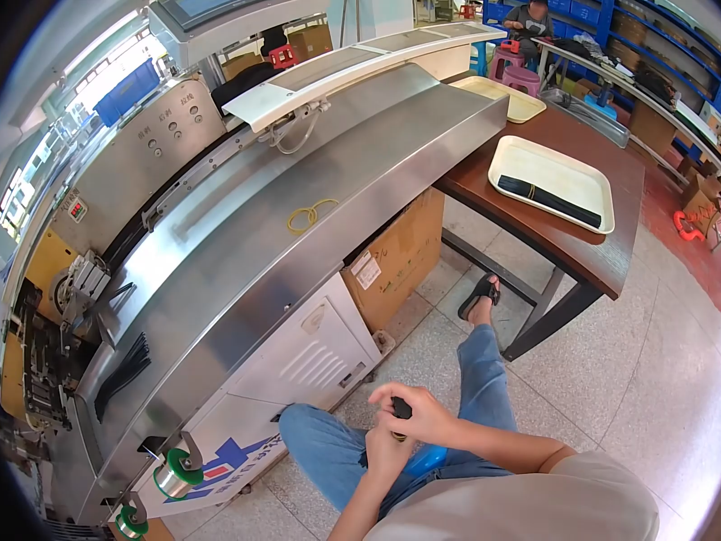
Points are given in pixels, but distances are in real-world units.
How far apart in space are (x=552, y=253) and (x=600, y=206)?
0.642 feet

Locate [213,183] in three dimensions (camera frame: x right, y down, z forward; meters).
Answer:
(-0.283, -0.165, 0.455)

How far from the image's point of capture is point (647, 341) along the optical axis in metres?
0.83

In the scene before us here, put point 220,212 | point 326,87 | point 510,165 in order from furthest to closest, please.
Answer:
point 510,165, point 220,212, point 326,87

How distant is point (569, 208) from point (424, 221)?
1.605 ft

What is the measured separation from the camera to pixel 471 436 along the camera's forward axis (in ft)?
0.94

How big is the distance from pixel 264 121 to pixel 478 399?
2.451 ft

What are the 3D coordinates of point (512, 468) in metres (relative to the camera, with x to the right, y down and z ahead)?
(0.211, 0.287, 0.278)

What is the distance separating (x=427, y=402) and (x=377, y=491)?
0.18 meters

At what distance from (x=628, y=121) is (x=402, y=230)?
295.9 centimetres

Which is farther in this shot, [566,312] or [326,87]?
[566,312]

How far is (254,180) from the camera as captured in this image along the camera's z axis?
0.48 metres

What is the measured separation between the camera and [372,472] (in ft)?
1.08

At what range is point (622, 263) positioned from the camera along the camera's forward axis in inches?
14.33

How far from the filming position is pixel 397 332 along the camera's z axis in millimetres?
1151

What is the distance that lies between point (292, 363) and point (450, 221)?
3.760ft

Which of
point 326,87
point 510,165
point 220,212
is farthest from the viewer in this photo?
point 510,165

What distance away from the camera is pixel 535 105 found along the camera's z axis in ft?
2.17

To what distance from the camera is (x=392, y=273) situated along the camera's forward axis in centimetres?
88.8

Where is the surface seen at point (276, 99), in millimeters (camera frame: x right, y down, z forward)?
(-136, -263, 357)

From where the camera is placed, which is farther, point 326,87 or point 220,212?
point 220,212

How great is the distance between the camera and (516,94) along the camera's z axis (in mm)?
683
